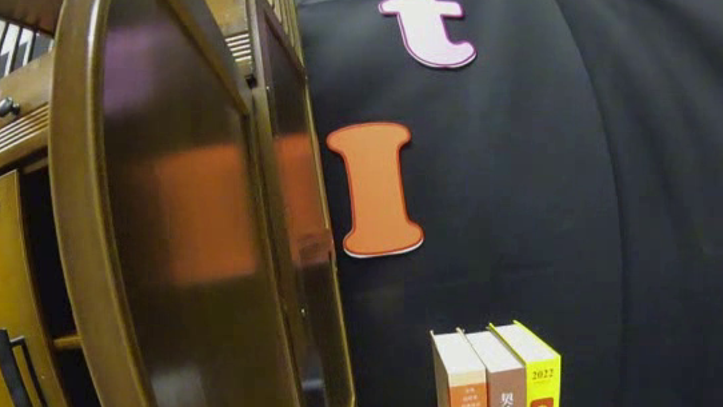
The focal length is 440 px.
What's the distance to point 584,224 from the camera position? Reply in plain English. 87.8 cm, roughly.
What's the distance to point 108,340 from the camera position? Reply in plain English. 7.6 cm, roughly.
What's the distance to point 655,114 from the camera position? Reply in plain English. 76.8 cm, roughly.
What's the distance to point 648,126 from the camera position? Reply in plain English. 79.0 cm, roughly.
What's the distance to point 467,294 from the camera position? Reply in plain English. 87.8 cm, roughly.
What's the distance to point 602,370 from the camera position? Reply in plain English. 82.6 cm, roughly.
